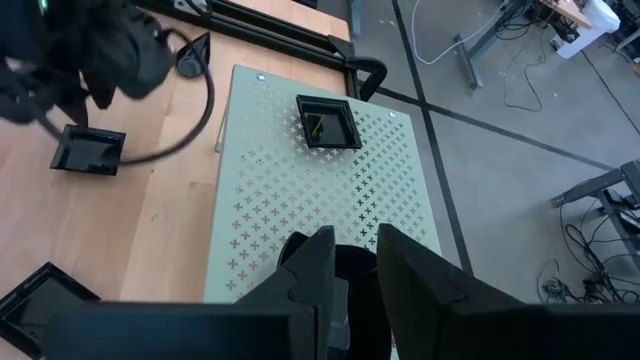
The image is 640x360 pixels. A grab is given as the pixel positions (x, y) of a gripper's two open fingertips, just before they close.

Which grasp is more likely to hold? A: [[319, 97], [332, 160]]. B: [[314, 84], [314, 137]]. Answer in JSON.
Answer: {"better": "A", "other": "finger_hits_object"}

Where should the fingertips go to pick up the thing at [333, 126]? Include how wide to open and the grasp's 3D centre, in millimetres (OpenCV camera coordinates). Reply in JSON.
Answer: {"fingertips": [[288, 120], [362, 149]], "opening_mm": 87, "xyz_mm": [7, -50, 345]}

